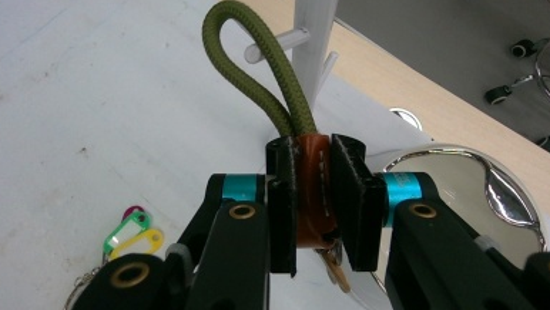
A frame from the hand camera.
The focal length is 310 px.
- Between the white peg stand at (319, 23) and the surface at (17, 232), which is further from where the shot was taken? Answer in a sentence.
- My answer is the surface at (17, 232).
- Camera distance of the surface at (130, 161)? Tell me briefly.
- Roughly 33.4 cm from the viewpoint.
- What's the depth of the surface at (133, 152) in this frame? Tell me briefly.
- Around 33.7 cm.
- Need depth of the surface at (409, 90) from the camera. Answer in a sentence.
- The surface at (409, 90) sits about 37.6 cm away.
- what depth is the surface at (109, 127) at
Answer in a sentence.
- The surface at (109, 127) sits about 34.7 cm away.
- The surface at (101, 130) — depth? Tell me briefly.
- Looks like 34.6 cm.
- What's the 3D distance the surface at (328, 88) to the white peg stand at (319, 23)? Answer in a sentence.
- They're about 21.2 cm apart.
